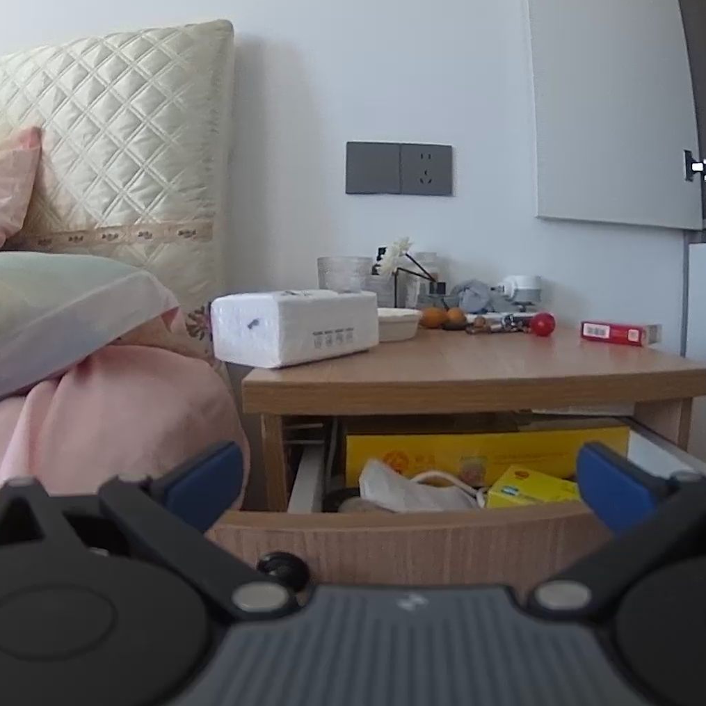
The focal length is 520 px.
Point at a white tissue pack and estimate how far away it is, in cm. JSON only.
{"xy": [295, 327], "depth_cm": 40.2}
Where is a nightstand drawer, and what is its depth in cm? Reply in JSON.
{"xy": [421, 541], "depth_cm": 20.4}
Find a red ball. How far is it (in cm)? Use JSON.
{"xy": [544, 322], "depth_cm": 61.7}
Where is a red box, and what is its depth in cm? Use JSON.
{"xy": [619, 334], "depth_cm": 54.2}
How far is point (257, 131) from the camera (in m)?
0.75
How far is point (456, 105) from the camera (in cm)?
79.5
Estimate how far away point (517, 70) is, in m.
0.80
